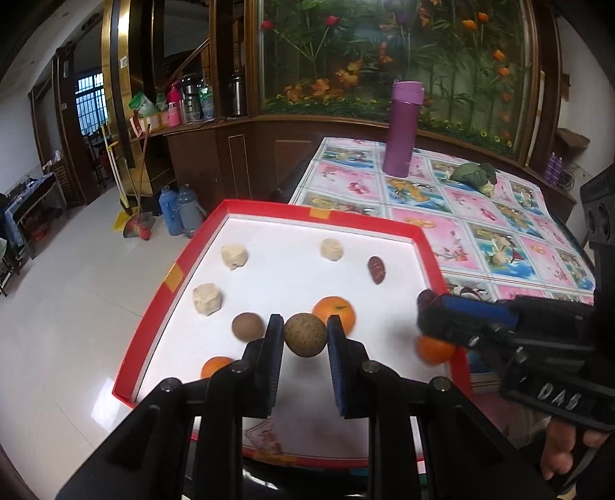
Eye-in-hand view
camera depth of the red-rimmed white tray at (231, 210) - 11.8 inches
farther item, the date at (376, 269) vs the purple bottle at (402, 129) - The purple bottle
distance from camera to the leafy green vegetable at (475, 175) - 18.0 inches
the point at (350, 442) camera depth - 5.0 inches
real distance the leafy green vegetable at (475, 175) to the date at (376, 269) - 18.6 inches
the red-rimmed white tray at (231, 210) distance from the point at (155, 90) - 79.3 inches
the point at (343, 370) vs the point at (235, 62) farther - The point at (235, 62)
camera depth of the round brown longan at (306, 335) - 4.3 inches
